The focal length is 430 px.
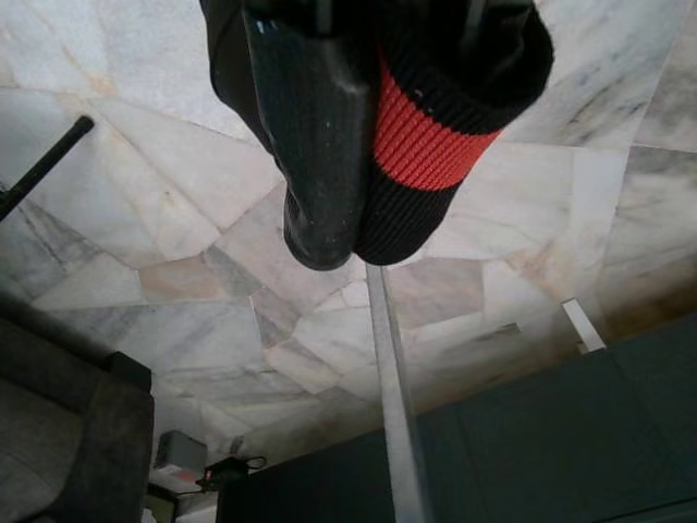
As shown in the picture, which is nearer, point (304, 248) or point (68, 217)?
point (304, 248)

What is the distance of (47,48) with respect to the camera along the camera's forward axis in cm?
65.7

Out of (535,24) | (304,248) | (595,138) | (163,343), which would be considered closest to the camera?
(535,24)

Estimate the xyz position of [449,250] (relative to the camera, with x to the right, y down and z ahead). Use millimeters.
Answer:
(229, -36, 984)

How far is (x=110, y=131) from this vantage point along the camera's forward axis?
0.746 metres

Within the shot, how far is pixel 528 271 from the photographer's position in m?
1.057

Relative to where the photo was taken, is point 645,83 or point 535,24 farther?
point 645,83

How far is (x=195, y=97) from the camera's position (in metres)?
0.716

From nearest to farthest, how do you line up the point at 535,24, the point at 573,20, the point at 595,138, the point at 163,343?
the point at 535,24
the point at 573,20
the point at 595,138
the point at 163,343

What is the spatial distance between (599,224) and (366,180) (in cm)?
107.2

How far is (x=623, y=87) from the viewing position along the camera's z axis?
76.6 cm

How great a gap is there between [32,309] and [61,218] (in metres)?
0.288

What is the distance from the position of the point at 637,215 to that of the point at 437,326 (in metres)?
0.531

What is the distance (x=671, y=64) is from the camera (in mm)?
749

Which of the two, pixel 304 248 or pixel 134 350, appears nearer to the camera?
pixel 304 248

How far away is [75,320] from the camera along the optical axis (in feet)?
3.387

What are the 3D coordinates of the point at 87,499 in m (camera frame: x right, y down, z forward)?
(-0.515, 0.463, 0.855)

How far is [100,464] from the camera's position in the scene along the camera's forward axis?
90.5cm

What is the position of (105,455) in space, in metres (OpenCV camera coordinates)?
(-0.519, 0.407, 0.924)

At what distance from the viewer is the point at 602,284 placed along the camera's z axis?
3.672 feet

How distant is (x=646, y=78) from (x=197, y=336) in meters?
1.098

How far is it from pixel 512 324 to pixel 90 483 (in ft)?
3.485

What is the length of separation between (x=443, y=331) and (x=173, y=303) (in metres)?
0.697
